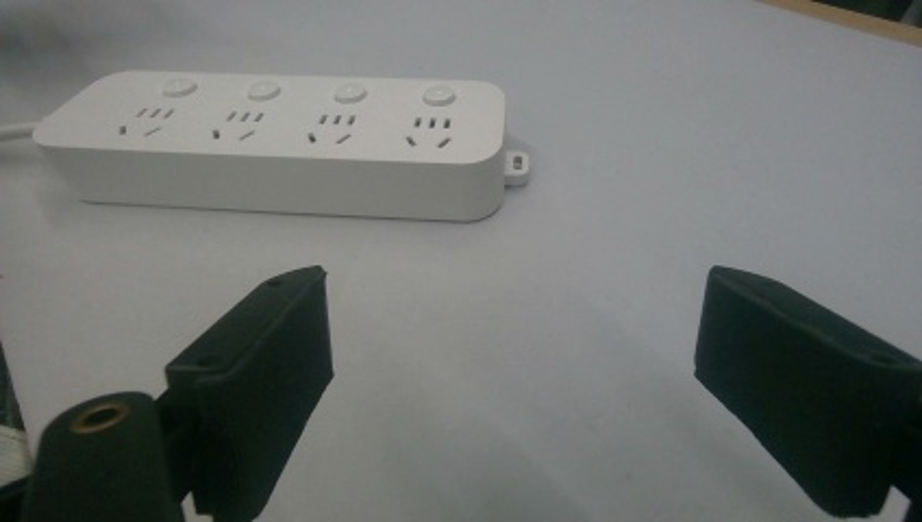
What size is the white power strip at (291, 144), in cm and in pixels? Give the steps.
Physical size ≈ 21.3 cm
Endpoints: (35, 137), (522, 152)
Apparent size = √((522 − 35)² + (152 − 137)²) = 487 px
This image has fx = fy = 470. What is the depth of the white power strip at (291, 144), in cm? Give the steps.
Depth = focal length × physical size / apparent size = 470 × 21.3 / 487 = 20.6 cm
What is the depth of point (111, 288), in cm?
18.5
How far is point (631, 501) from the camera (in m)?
0.132
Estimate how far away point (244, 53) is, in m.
0.325
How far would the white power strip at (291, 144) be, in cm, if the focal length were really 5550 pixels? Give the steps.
Depth = focal length × physical size / apparent size = 5550 × 21.3 / 487 = 242.7 cm
